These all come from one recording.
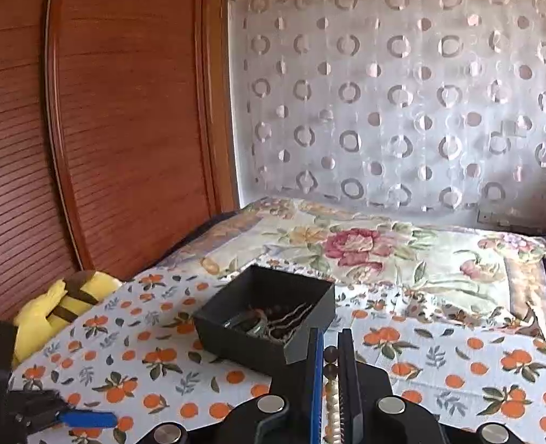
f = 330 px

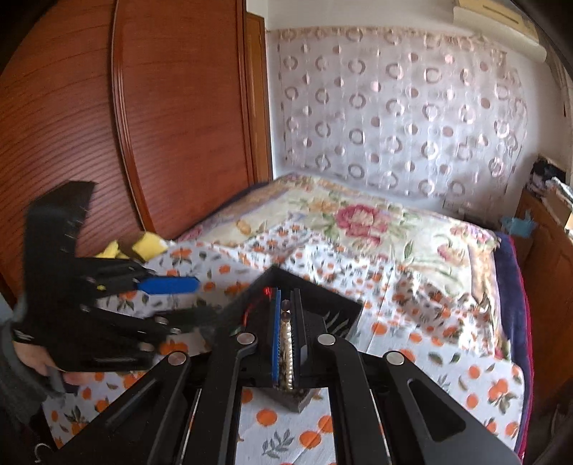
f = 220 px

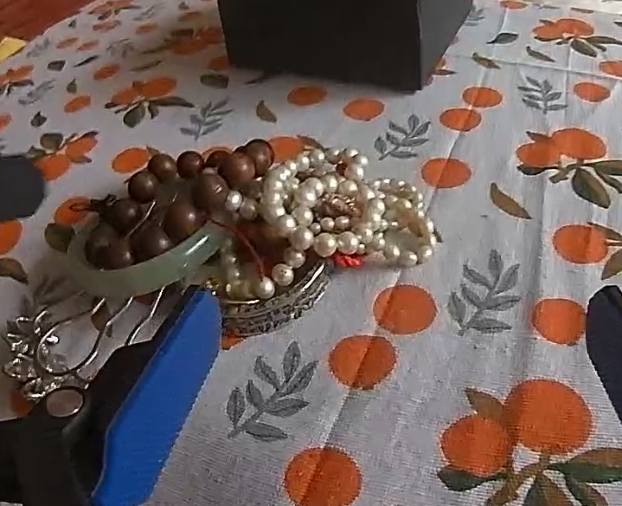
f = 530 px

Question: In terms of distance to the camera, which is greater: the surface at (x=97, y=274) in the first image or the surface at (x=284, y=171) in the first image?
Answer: surface at (x=284, y=171) in the first image

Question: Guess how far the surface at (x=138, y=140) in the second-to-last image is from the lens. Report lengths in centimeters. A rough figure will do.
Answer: 64

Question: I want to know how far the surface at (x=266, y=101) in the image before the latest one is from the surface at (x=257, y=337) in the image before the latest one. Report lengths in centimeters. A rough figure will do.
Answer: 230

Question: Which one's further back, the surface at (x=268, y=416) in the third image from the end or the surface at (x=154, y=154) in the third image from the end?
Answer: surface at (x=154, y=154) in the third image from the end

